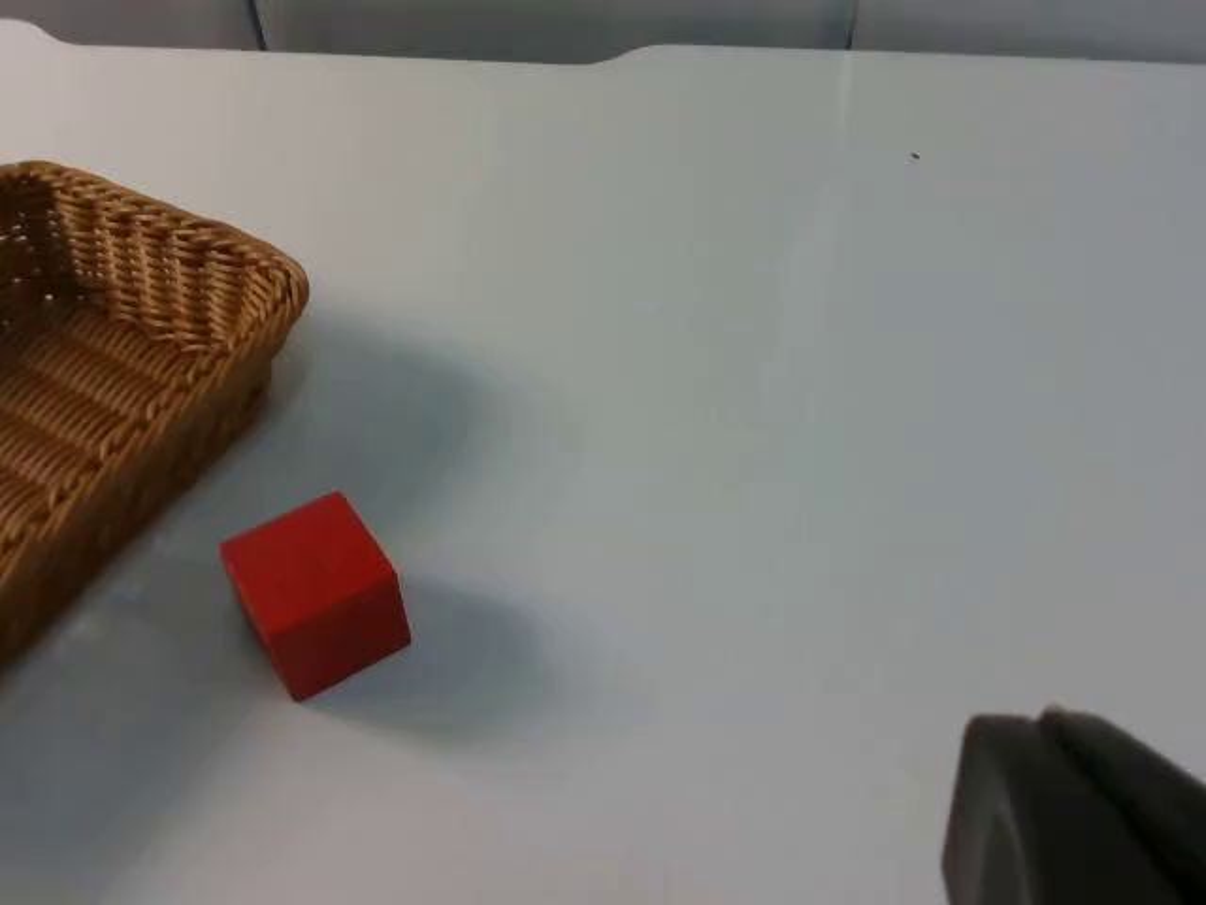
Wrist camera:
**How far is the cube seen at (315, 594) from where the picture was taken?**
16.2 inches

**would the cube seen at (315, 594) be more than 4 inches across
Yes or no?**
No

